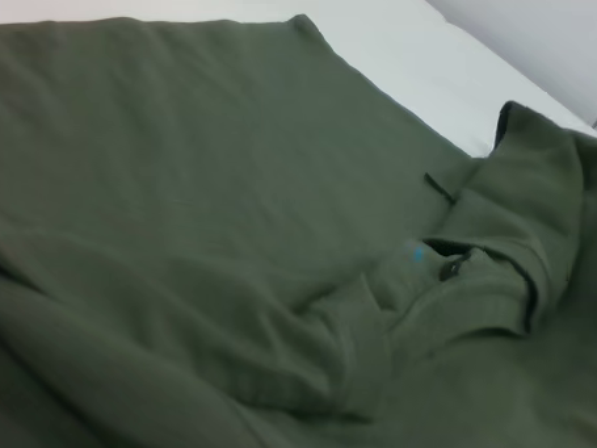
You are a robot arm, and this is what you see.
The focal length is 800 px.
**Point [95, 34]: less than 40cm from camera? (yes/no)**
No.

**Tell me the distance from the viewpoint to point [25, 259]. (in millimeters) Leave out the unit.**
300

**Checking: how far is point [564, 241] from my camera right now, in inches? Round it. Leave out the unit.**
19

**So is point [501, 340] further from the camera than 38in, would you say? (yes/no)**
No.

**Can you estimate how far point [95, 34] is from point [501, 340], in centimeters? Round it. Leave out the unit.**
30

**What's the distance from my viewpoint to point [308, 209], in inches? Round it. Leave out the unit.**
18

